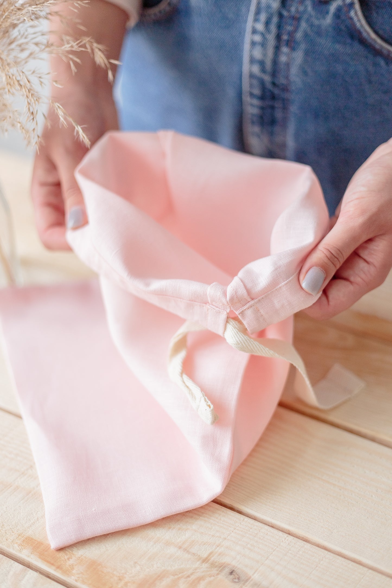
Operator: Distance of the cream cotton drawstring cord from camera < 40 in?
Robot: Yes.
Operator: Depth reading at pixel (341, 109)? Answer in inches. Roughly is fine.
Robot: 26 in.
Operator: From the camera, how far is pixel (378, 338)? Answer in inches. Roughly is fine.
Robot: 24 in.
